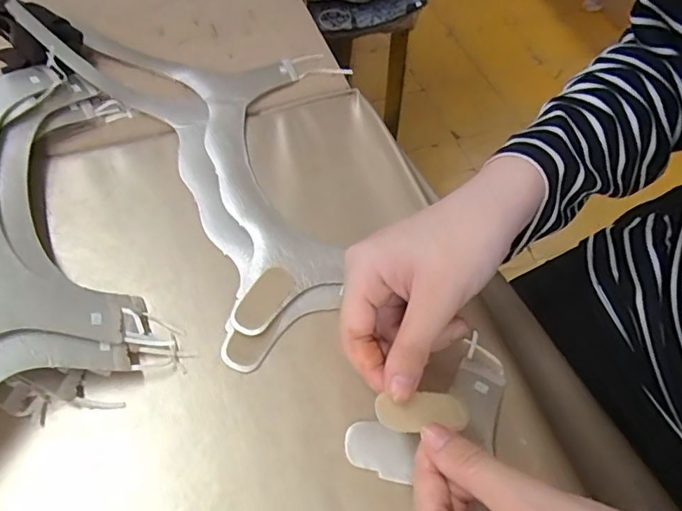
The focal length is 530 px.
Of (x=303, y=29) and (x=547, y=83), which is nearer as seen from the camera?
(x=303, y=29)

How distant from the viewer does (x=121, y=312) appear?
305mm

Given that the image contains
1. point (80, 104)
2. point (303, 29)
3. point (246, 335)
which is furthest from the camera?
point (303, 29)

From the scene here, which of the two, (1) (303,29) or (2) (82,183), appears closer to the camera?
(2) (82,183)

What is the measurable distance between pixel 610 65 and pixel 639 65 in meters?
0.017

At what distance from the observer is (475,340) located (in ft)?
1.066

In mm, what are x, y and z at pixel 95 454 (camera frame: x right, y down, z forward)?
(-129, 104, 273)

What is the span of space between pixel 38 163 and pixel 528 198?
0.324m

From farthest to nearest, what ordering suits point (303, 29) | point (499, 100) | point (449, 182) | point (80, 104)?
point (499, 100)
point (449, 182)
point (303, 29)
point (80, 104)

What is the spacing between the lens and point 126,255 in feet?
1.110

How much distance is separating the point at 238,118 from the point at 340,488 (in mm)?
269

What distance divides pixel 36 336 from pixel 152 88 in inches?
9.05

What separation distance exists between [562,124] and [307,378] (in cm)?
20.7

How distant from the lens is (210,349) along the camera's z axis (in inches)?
12.22

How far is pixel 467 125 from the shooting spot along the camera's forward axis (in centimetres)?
146.3

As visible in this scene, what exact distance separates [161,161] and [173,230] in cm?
6.3

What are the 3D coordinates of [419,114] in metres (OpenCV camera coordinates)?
(0.209, -0.378, 1.435)

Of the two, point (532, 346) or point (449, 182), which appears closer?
point (532, 346)

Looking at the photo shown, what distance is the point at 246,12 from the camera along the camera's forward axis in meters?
0.471

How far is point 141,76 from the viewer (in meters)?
0.428

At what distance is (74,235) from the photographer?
33.8 centimetres

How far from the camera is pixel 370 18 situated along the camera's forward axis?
78.4 cm

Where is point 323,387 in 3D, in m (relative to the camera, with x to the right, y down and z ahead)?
(-0.010, 0.075, 0.304)
